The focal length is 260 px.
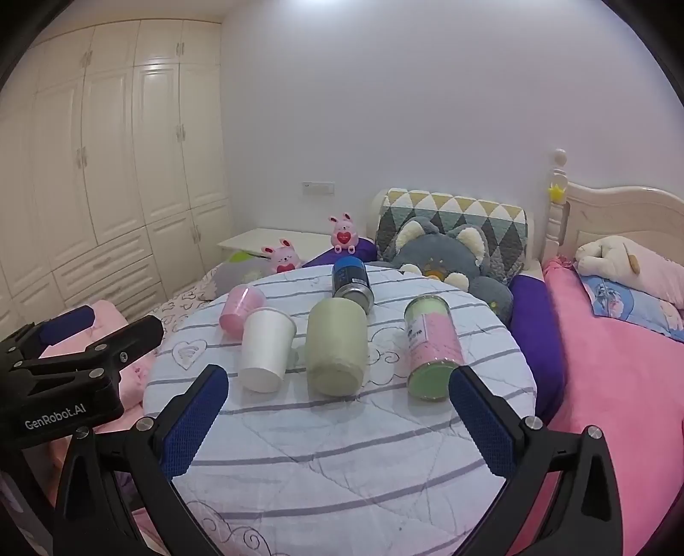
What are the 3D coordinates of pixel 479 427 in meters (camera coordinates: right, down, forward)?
(0.052, 0.049, 0.078)

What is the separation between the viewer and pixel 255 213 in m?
1.889

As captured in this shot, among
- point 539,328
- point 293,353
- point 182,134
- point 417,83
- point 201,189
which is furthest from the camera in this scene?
point 201,189

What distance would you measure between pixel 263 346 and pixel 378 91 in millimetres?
1316

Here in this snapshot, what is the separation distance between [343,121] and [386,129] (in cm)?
25.9

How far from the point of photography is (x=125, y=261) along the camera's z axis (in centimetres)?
138.1

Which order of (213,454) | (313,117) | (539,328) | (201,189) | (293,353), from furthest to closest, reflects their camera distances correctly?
(201,189) > (313,117) > (539,328) > (293,353) > (213,454)

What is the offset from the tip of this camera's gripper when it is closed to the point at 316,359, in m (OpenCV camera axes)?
(-0.022, 0.031, 0.135)

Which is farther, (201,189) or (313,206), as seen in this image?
(201,189)

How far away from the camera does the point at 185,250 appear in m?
1.782

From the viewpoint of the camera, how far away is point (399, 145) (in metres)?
1.111

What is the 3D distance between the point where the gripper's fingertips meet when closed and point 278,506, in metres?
0.158

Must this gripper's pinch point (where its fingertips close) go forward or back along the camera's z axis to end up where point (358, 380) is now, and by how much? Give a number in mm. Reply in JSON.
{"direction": "forward", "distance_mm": 141}

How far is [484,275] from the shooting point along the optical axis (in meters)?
0.862

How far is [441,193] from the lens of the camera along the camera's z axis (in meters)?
1.086

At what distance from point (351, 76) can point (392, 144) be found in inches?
18.11

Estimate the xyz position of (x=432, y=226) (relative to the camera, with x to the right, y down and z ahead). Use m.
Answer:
(0.368, -0.260, 0.958)

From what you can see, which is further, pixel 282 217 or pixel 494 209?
pixel 282 217

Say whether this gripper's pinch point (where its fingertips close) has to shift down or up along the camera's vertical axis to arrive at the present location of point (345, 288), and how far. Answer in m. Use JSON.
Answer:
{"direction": "up", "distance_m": 0.044}

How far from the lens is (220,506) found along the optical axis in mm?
159

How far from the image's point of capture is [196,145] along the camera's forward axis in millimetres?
1570

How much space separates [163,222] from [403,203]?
5.323 ft

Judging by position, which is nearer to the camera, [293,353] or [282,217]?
[293,353]

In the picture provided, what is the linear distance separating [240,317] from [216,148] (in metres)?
1.992

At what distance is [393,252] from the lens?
3.430ft

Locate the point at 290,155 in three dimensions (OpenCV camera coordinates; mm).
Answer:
(-297, -866, 1481)

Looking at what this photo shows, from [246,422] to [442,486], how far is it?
20.7 cm
